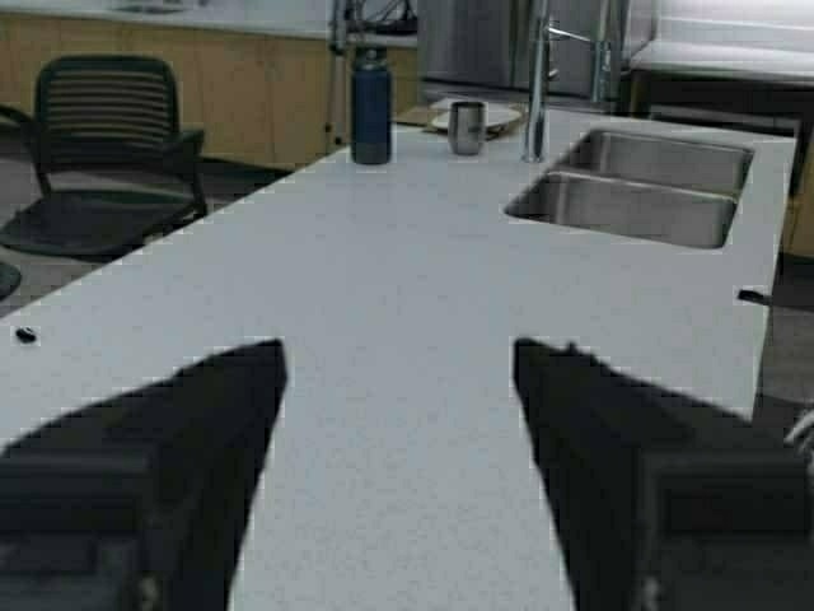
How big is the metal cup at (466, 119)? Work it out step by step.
Real size ≈ 10.9 cm
Edges: (466, 101), (466, 154)
Size in pixels = 154 - 101 = 53 px
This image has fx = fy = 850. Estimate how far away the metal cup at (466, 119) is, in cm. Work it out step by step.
Depth = focal length * real size / size in pixels = 850 * 10.9 / 53 = 174.8 cm
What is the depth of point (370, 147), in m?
1.671
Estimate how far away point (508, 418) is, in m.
0.899
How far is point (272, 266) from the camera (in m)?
1.241
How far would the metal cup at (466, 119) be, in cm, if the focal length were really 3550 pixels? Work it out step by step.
Depth = focal length * real size / size in pixels = 3550 * 10.9 / 53 = 730.1 cm
